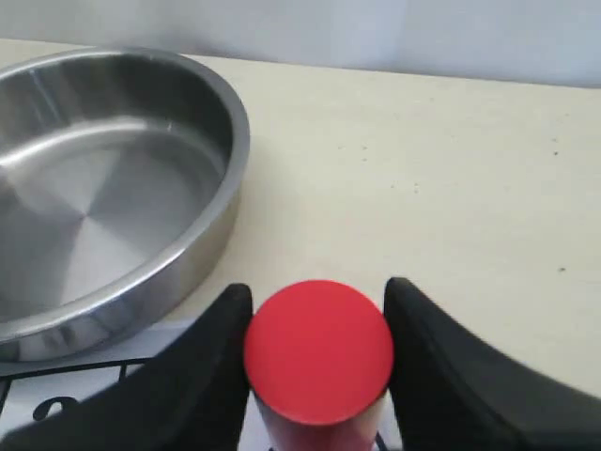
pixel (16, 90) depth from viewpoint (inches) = 10.3
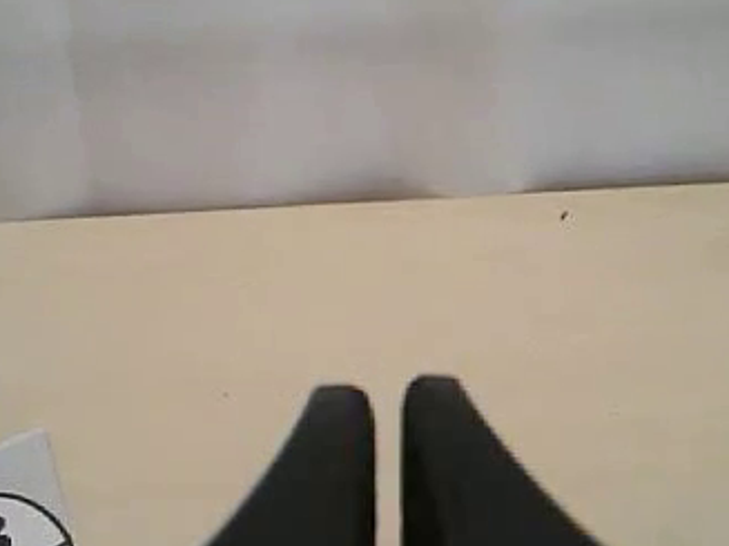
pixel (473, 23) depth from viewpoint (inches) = 22.5
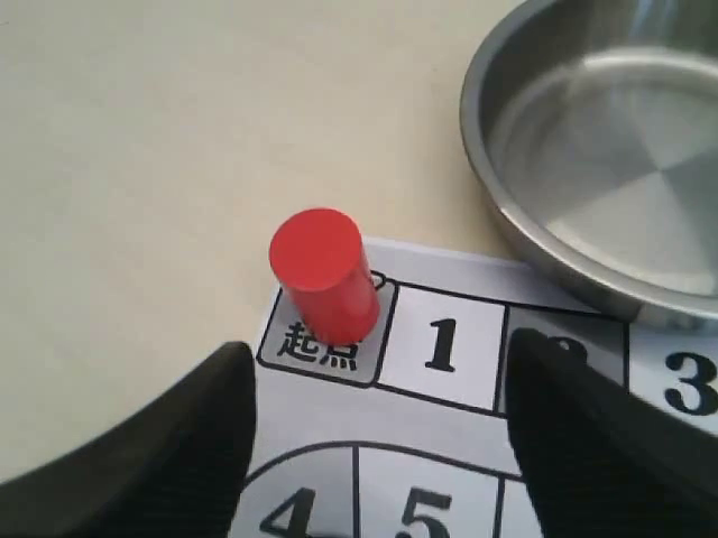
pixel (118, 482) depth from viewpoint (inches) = 2.6
